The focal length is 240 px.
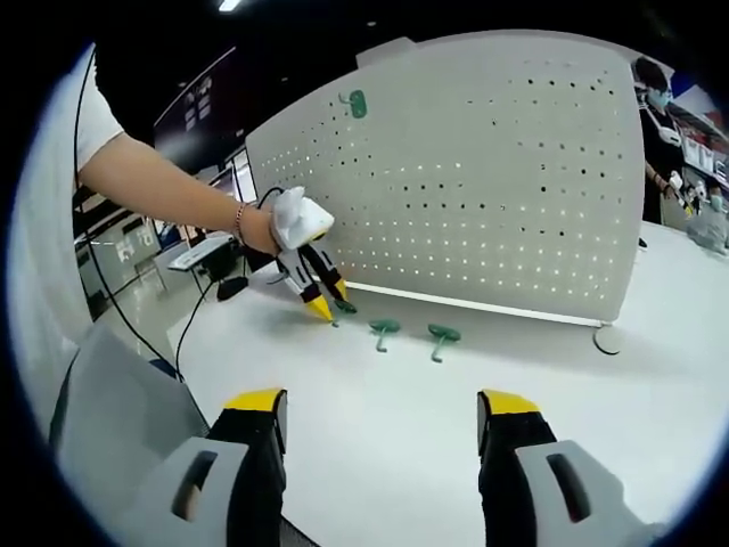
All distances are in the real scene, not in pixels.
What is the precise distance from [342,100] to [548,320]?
44.0 cm

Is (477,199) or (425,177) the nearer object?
(477,199)

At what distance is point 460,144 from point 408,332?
0.832ft

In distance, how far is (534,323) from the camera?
0.281m

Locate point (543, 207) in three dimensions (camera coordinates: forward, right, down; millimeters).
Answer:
(223, 192, -85)

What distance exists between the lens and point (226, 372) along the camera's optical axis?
0.298 meters

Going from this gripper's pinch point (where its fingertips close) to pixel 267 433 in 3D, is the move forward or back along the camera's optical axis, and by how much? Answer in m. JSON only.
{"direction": "back", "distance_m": 0.058}

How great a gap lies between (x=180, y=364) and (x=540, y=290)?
608 mm

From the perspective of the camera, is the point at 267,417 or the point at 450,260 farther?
the point at 450,260

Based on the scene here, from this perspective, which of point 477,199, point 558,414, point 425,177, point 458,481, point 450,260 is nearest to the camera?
point 458,481

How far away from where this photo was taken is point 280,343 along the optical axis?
34.7 centimetres

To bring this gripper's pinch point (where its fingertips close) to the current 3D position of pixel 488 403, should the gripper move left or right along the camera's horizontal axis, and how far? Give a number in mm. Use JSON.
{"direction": "right", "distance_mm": 37}

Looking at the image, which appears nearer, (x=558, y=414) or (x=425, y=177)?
(x=558, y=414)

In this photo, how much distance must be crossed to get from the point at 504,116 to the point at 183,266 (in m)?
0.857

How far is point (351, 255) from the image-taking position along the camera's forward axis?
43.3 centimetres

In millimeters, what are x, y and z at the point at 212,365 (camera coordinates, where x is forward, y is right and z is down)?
(313, -275, 140)

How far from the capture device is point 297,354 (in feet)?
1.046

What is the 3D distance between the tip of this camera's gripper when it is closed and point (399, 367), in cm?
15.2

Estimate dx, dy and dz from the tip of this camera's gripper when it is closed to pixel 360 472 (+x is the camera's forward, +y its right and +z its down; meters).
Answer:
(0.034, -0.027, 0.112)

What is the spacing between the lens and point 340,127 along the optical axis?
1.024 ft

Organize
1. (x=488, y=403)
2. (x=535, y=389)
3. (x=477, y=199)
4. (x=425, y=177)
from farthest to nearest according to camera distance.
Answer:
1. (x=425, y=177)
2. (x=477, y=199)
3. (x=535, y=389)
4. (x=488, y=403)

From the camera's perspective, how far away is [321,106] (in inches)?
12.07

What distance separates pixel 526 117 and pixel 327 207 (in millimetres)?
344

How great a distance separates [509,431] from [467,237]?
10.50 inches

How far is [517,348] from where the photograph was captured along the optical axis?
0.254 meters

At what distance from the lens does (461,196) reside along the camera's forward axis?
276 mm

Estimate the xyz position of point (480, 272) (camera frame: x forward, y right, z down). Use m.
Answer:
(0.312, 0.140, -0.011)
